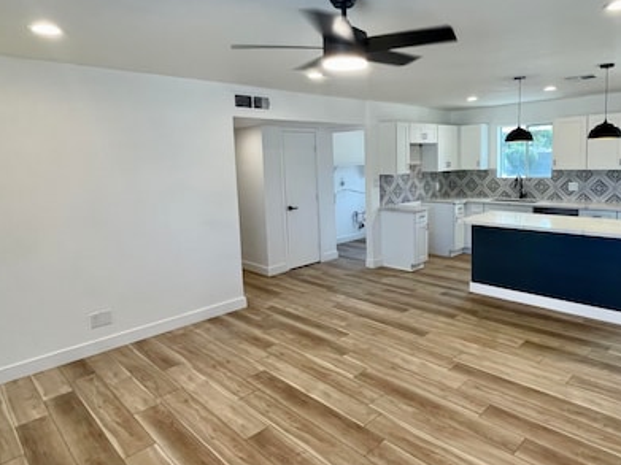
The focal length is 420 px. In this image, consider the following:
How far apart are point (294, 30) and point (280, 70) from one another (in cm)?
120

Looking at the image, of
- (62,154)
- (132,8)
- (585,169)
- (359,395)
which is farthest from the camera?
(585,169)

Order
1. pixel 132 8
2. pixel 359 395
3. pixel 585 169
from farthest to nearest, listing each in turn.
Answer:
pixel 585 169 > pixel 359 395 > pixel 132 8

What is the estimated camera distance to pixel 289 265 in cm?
647

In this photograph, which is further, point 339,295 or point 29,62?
point 339,295

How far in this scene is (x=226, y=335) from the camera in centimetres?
420

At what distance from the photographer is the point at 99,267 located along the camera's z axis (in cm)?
394

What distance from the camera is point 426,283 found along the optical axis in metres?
5.39

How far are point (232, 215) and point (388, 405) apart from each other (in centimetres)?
266

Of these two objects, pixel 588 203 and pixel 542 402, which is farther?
pixel 588 203

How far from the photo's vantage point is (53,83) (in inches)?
139

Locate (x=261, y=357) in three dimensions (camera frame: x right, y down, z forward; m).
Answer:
(-0.38, 1.03, 3.68)

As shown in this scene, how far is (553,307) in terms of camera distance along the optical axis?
163 inches

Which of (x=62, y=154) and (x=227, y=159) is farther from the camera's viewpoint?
(x=227, y=159)

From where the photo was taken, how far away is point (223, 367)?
140 inches

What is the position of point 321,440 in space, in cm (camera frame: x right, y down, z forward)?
(9, 121, 257)

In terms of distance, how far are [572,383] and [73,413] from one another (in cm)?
344

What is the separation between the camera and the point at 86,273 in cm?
389

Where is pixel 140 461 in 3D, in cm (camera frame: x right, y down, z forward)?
(-91, 126, 257)

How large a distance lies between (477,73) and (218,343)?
142 inches

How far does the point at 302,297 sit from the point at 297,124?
7.71ft

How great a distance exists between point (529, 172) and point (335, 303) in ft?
13.4

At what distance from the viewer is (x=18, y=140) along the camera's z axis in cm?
347
